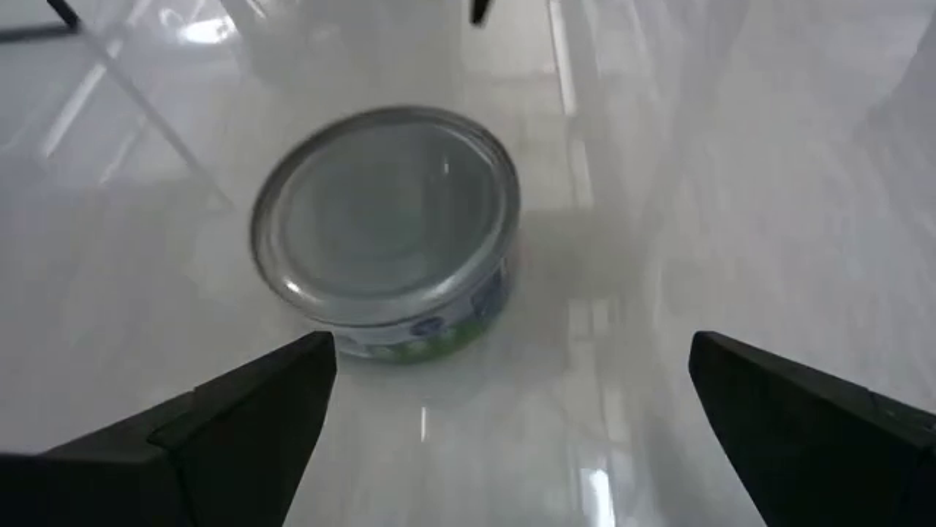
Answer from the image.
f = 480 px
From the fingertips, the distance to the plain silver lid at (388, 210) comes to 6.2cm.
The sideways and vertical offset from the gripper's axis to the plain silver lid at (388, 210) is 3.6cm to the left and 2.3cm up.
